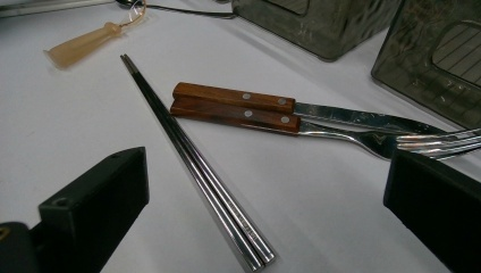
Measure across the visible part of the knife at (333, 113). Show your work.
Real span ≈ 19.5 cm
Edges: (173, 88), (443, 131)
Apparent span = √((443 - 173)² + (131 - 88)²) = 273 px
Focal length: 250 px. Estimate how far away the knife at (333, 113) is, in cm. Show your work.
Distance from the camera = focal length × real span / apparent span = 250 × 19.5 / 273 = 17.9 cm
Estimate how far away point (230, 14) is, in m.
0.29
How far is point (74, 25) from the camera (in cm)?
31.0
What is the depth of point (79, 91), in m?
0.23
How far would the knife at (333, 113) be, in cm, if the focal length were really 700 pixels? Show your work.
Distance from the camera = focal length × real span / apparent span = 700 × 19.5 / 273 = 50.0 cm
